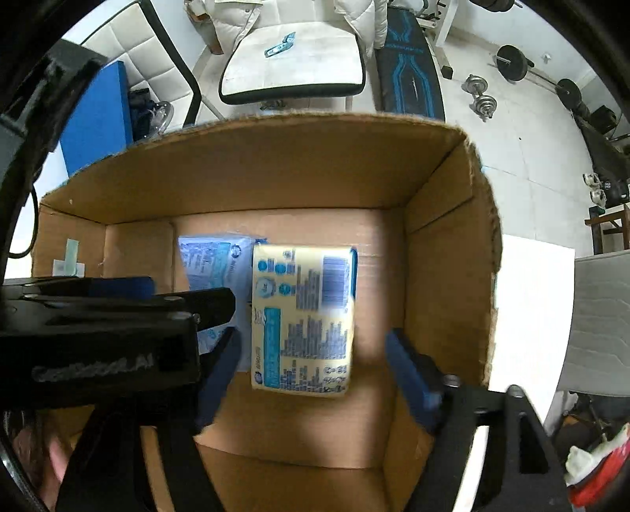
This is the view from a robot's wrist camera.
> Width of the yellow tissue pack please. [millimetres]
The width of the yellow tissue pack is 63 mm.
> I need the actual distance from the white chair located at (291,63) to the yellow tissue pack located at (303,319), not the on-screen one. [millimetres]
The actual distance between the white chair and the yellow tissue pack is close to 755 mm.
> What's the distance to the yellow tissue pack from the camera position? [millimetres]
Seen from the camera, the yellow tissue pack lies at a depth of 141 mm.
